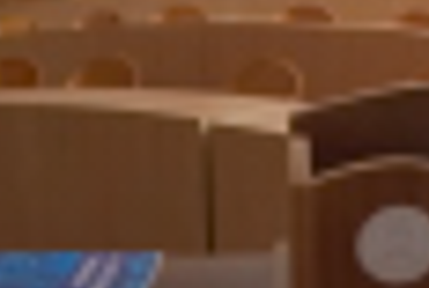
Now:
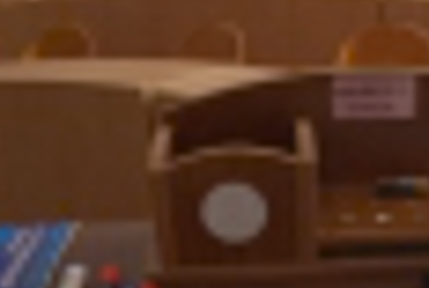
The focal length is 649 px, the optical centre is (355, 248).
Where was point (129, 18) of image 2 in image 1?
[177, 51]
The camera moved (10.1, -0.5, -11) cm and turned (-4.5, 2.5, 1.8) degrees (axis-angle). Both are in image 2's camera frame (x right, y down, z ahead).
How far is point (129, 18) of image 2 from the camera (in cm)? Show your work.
In image 1: (177, 51)
Lens distortion: too large to triangulate
Depth ≈ 286.2 cm
